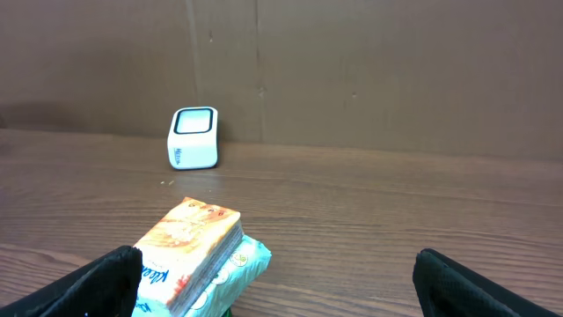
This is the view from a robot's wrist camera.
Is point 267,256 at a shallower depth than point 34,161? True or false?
True.

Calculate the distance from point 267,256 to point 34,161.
Between point 267,256 and point 34,161, the distance is 629 mm.

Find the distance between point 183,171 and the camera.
Looking through the camera, point 183,171 is about 541 mm away.

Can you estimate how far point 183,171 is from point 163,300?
From point 163,300 to point 183,171 it is 408 mm.

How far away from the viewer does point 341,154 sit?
Point 341,154 sits 593 mm from the camera.

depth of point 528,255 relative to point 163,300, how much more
The front-to-back separation from point 163,300 back to point 528,255 is 181 mm.

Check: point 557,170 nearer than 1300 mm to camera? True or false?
True.

